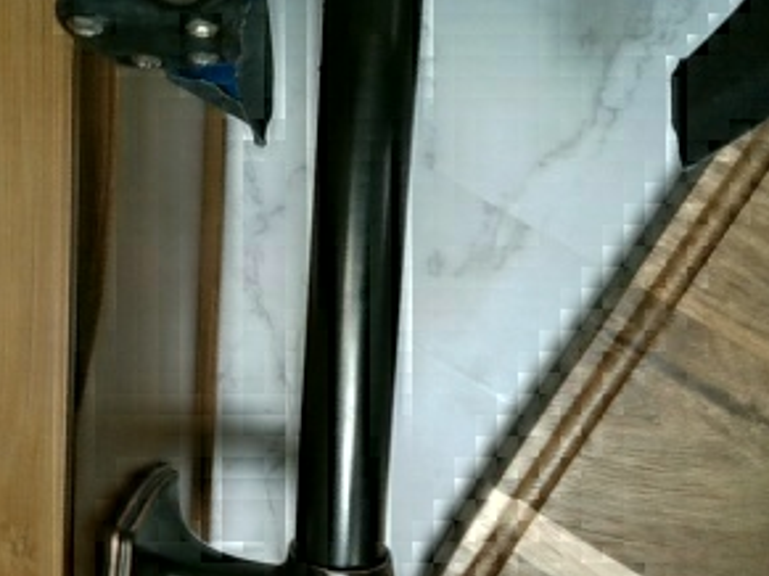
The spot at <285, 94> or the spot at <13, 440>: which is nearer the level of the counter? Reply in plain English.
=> It's the spot at <285, 94>.
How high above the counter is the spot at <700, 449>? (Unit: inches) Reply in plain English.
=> Its height is 0.6 in.
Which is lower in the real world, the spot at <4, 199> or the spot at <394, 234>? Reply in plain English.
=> It's the spot at <394, 234>.
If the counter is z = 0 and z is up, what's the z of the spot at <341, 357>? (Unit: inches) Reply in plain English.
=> Its height is 3.2 in.
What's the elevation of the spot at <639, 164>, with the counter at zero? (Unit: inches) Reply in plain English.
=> It's 0.0 in up.
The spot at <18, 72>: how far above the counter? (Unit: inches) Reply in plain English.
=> It's 5.0 in up.
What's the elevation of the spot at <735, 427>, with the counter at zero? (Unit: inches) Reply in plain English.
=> Its height is 0.6 in.
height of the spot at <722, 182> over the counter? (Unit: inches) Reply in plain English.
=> It's 0.7 in up.
